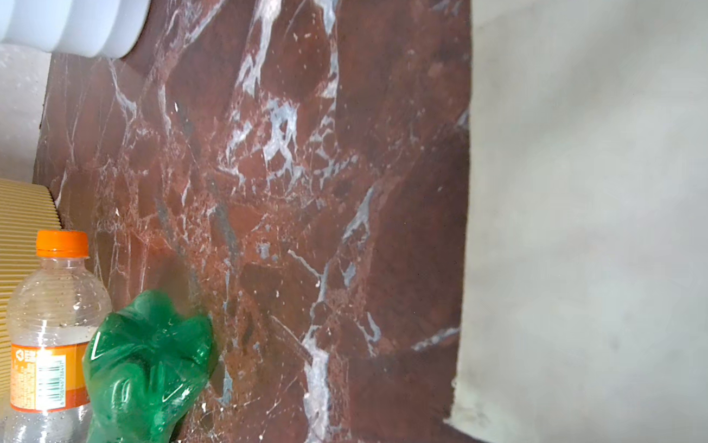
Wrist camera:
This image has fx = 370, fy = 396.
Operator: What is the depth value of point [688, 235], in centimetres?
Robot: Approx. 8.0 cm.
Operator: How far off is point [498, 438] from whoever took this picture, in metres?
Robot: Approx. 0.094 m.
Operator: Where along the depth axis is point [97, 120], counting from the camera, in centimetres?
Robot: Approx. 28.5 cm.
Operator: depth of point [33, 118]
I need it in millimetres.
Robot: Approx. 414 mm.
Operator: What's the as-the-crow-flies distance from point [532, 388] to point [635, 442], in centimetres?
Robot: Approx. 2.0 cm.
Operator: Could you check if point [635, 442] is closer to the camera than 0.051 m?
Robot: No.
